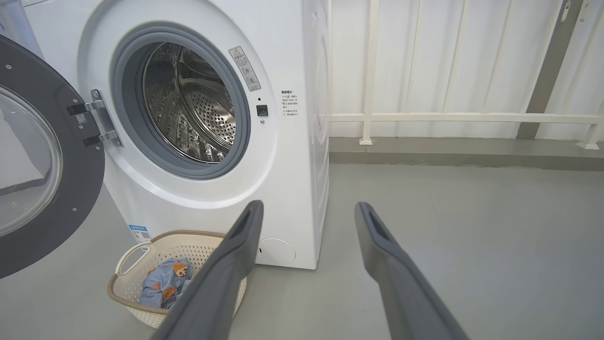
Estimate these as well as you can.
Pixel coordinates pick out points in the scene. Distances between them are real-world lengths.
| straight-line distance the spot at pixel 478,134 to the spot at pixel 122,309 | 1.649 m |
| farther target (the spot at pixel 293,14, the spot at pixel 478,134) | the spot at pixel 478,134 |
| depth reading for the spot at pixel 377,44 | 1.096 m |
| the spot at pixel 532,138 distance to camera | 1.180 m |
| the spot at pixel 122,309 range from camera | 0.568 m |
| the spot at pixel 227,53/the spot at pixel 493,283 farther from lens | the spot at pixel 493,283 |
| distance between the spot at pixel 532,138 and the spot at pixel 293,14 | 1.483 m |
